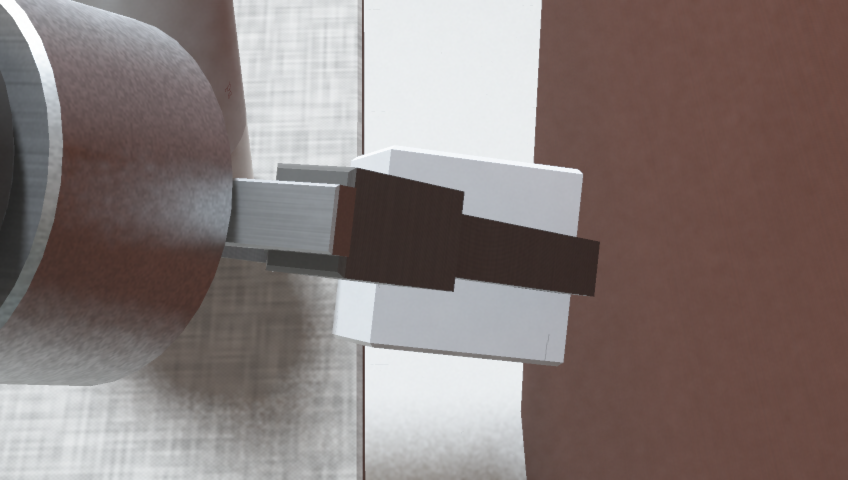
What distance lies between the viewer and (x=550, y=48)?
1.051m

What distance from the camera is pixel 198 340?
0.592 metres

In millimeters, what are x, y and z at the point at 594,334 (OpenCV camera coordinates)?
(88, 49, 846)

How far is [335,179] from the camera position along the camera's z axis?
0.951ft

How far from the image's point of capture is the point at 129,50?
0.284 m

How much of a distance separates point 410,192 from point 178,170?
4.6 centimetres

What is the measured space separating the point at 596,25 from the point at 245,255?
1.396 feet

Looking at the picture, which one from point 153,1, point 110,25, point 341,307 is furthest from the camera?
point 153,1

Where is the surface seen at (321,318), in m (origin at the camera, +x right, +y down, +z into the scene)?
(-0.038, 0.029, 0.599)

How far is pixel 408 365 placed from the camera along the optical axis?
1.469 metres

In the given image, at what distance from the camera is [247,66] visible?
0.699 meters

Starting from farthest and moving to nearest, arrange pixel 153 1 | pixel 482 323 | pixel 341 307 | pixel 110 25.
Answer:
pixel 153 1, pixel 341 307, pixel 482 323, pixel 110 25

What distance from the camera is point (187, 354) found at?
0.588 meters

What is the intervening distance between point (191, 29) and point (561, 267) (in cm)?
21.8

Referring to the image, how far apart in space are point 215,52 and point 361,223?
0.948ft

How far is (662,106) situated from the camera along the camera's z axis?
0.604m

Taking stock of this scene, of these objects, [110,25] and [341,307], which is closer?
[110,25]

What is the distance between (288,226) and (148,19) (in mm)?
267

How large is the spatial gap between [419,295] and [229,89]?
21.3 cm

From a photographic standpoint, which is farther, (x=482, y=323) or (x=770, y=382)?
(x=770, y=382)

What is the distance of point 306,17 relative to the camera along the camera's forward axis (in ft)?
2.370

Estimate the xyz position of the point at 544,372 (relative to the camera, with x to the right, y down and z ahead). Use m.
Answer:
(0.086, 0.095, 1.167)
